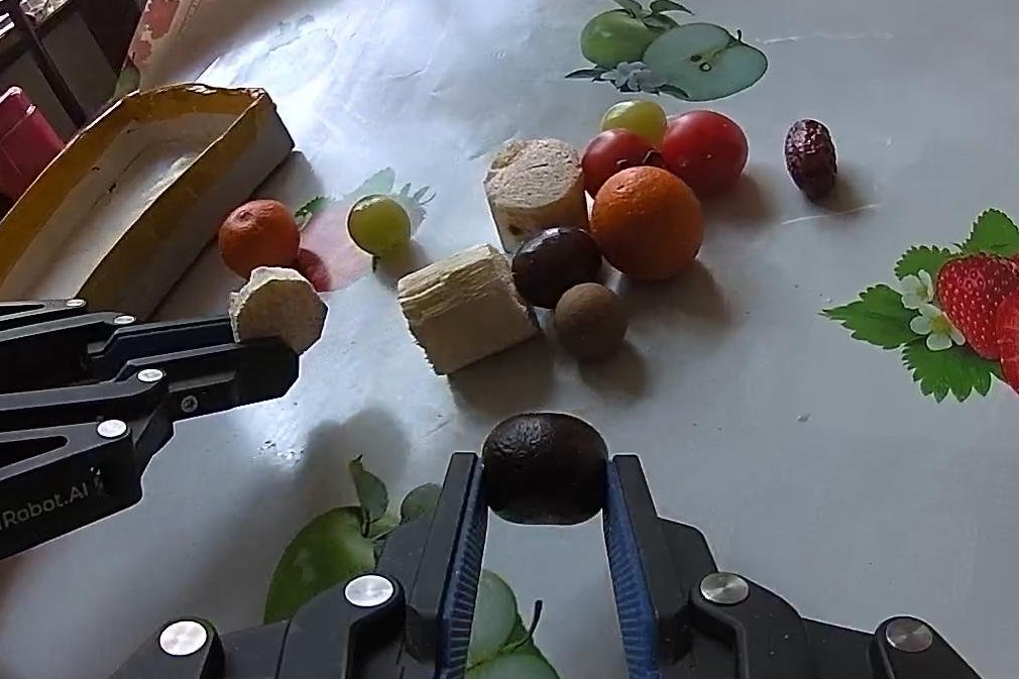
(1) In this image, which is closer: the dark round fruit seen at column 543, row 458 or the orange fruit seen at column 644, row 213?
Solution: The dark round fruit
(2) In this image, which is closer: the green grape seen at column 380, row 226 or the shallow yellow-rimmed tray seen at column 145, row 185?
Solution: The green grape
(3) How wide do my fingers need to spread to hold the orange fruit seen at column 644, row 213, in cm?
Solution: Approximately 3.5 centimetres
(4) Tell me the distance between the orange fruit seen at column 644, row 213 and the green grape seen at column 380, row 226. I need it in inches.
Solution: Approximately 4.2 inches
